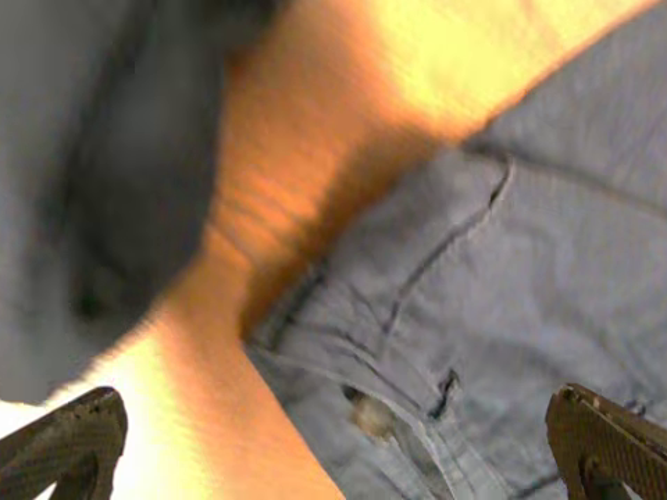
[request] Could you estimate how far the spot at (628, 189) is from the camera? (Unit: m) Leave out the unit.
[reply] 0.349
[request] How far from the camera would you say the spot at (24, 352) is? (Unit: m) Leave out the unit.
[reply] 0.158
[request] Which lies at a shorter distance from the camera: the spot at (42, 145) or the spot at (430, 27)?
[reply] spot at (42, 145)
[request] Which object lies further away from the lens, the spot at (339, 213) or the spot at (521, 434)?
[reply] spot at (521, 434)
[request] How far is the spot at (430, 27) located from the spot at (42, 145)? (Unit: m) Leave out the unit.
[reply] 0.229
